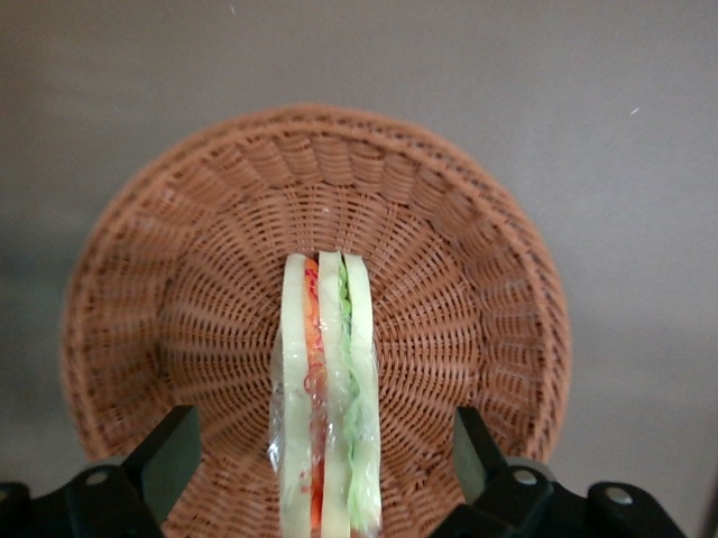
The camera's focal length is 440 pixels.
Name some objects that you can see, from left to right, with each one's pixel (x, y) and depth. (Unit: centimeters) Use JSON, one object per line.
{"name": "brown wicker basket", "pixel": [174, 295], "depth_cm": 28.6}
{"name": "wrapped sandwich", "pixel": [324, 446], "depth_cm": 20.0}

